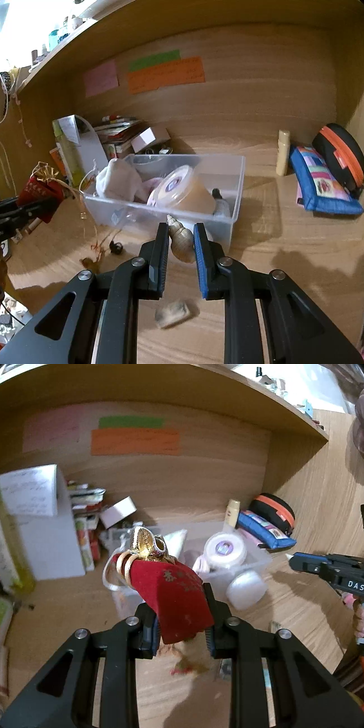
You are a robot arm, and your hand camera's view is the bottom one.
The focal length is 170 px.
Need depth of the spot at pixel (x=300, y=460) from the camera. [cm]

36.4 cm

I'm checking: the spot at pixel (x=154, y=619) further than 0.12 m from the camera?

no

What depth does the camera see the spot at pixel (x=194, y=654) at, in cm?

19.3 cm

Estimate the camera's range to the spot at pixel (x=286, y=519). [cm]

40.9 cm

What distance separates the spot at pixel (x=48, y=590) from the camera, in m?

0.243 m

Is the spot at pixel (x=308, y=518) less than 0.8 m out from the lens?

yes

